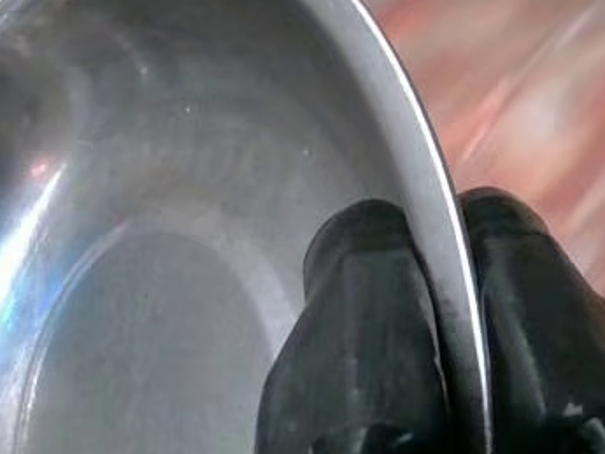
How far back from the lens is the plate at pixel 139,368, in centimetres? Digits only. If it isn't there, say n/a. 15.0
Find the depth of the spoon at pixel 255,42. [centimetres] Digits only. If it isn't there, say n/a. n/a
